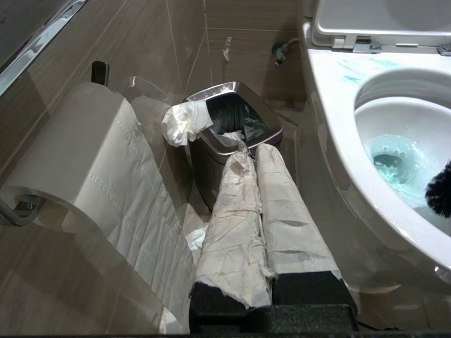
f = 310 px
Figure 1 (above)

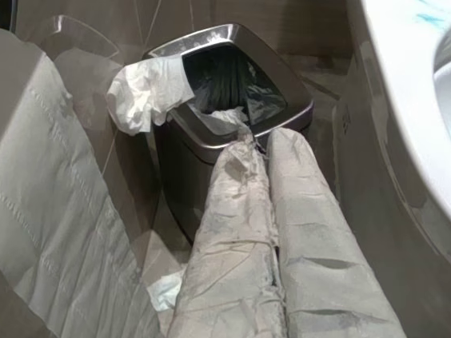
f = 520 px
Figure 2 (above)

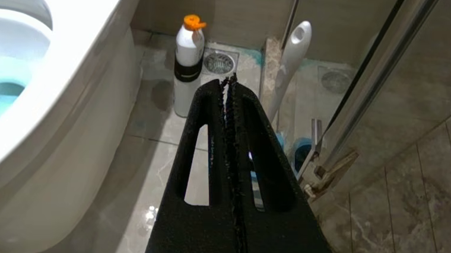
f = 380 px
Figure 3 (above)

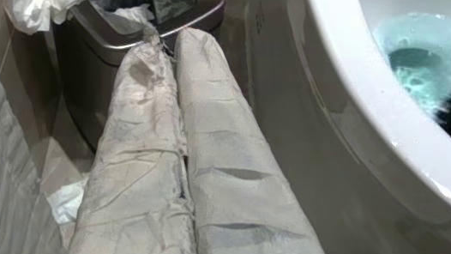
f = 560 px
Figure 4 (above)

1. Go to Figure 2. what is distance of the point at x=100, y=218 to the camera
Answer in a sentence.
The depth of the point at x=100, y=218 is 0.327m.
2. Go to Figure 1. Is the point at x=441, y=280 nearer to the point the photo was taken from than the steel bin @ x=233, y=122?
yes
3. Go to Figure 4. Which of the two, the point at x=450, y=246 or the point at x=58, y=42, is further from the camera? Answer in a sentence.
Depth comparison of the point at x=450, y=246 and the point at x=58, y=42: the farther is the point at x=58, y=42.
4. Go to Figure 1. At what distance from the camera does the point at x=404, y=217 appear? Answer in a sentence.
From the lens, the point at x=404, y=217 is about 0.389m away.
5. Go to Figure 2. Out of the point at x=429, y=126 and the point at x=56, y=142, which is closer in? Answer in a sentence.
Of the point at x=429, y=126 and the point at x=56, y=142, the one in front from the camera's view is the point at x=56, y=142.
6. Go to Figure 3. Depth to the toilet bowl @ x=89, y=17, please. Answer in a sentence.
The toilet bowl @ x=89, y=17 is at a depth of 0.496m.
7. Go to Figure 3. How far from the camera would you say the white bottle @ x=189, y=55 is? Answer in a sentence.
The white bottle @ x=189, y=55 appears at a camera distance of 0.755m.
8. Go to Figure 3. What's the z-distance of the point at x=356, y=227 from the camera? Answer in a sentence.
The image puts the point at x=356, y=227 at a depth of 0.785m.
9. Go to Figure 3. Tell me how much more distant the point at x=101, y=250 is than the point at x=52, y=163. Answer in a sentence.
Depth-wise, the point at x=101, y=250 exceeds the point at x=52, y=163 by 0.128m.
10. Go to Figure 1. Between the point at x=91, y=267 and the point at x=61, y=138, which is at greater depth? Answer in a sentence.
Between the point at x=91, y=267 and the point at x=61, y=138, the more distant from the lens is the point at x=91, y=267.
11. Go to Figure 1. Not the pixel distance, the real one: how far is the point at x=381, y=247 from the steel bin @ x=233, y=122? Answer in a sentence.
The actual distance between the point at x=381, y=247 and the steel bin @ x=233, y=122 is close to 0.496m.
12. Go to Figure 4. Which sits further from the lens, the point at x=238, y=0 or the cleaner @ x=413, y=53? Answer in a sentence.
Checking the cleaner @ x=413, y=53 against the point at x=238, y=0, the farther from the camera turns out to be the point at x=238, y=0.
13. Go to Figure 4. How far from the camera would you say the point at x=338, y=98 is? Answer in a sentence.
Along the camera's viewing axis, the point at x=338, y=98 is 0.467m out.
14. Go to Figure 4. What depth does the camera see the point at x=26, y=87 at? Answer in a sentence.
From where the picture was taken, the point at x=26, y=87 is about 0.687m away.
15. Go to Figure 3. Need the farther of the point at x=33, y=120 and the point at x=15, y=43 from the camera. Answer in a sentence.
Between the point at x=33, y=120 and the point at x=15, y=43, the object deeper in the scene is the point at x=15, y=43.
